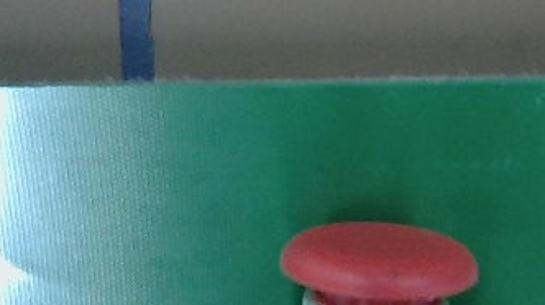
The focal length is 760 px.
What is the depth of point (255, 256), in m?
0.171
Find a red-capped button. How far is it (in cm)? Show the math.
Location: (368, 269)
Opposite edges: (281, 263), (477, 276)
Size in pixels = sqrt((477 - 281)^2 + (276 - 263)^2) = 196 px
Real size: about 4.1 cm
Distance from the camera = focal length * real size / size in pixels = 760 * 4.1 / 196 = 15.9 cm
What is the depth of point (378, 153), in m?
0.168
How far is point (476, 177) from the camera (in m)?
0.168
